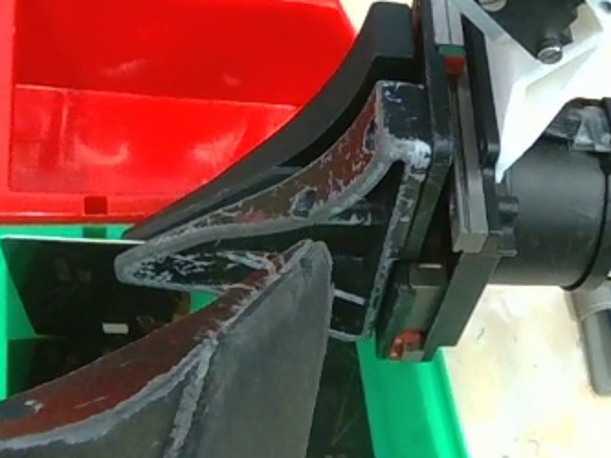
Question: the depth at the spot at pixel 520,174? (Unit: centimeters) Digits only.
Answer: 20.3

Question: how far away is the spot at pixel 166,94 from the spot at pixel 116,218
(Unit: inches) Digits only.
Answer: 5.4

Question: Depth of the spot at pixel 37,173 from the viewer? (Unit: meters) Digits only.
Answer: 0.374

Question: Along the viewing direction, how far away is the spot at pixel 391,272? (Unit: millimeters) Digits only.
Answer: 223

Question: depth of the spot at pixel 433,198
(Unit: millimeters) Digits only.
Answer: 193

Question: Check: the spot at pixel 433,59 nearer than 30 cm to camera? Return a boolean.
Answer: true

